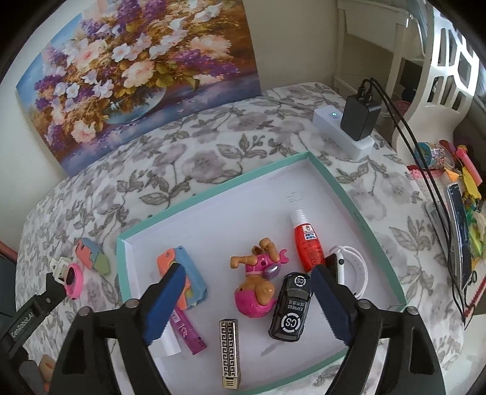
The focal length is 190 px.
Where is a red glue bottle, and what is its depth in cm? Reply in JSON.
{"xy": [306, 245], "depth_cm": 18.6}
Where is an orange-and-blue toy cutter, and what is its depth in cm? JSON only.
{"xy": [194, 276], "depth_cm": 18.9}
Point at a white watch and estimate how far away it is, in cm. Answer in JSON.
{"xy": [349, 267], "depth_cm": 18.6}
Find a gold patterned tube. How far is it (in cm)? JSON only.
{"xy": [229, 352], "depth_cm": 14.6}
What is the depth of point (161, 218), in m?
0.227
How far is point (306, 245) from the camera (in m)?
0.185
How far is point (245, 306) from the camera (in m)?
0.154
